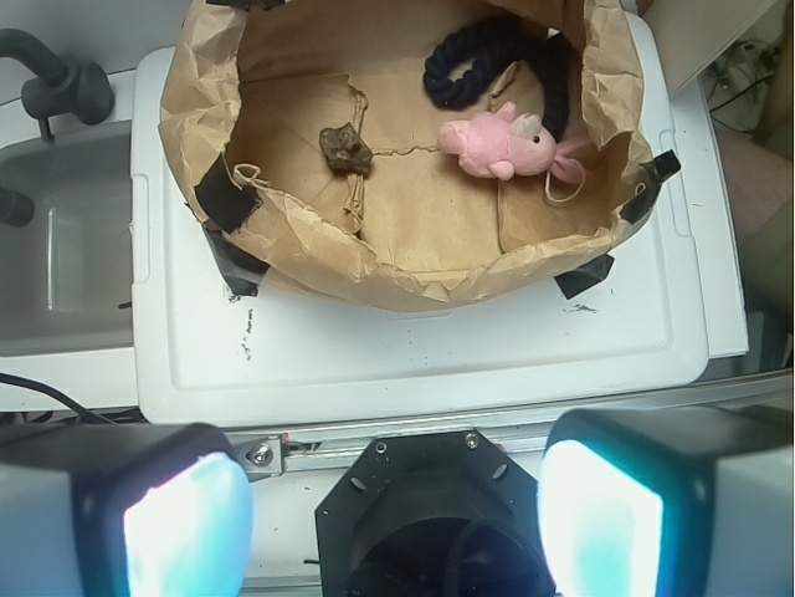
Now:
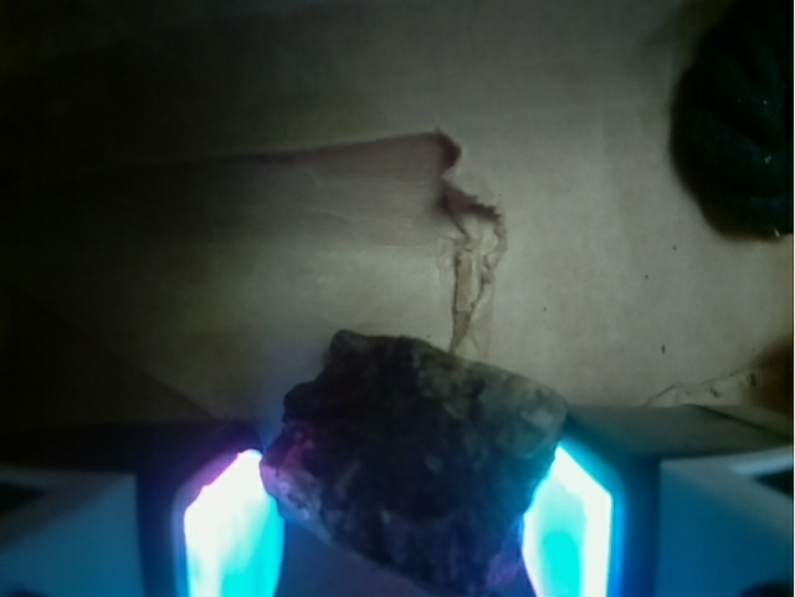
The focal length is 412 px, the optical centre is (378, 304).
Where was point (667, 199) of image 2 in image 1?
[418, 98]
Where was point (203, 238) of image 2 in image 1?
[300, 96]
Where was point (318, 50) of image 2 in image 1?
[330, 58]
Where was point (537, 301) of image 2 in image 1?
[375, 118]
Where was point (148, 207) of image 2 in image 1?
[289, 89]
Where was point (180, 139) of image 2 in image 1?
[298, 75]
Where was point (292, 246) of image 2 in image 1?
[318, 99]
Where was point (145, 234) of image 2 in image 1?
[288, 94]
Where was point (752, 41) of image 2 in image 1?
[436, 52]
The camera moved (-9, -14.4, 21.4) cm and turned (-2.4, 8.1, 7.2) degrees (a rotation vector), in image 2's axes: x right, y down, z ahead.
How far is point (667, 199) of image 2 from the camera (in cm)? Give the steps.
Same point in image 1: (418, 98)
Lens distortion: too large to triangulate
Estimated depth ≈ 7.9 cm
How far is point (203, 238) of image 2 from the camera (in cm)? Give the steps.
Same point in image 1: (300, 96)
Lens distortion: small
With the camera's turn undone = (300, 96) rotated by (2.4, -8.1, -7.2) degrees = (206, 80)
Disparity in y = 80 - 238 = -158 px
Pixels from centre = 80 - 304 = -224 px
Depth = (focal length × move down - pixels from centre × move ahead) / disparity = (412 × (-14.4) - (-224) × 21.4) / (-158) = (-5932.8 - (-4793.6)) / (-158) = -1139.2 / (-158) = 7.2 cm
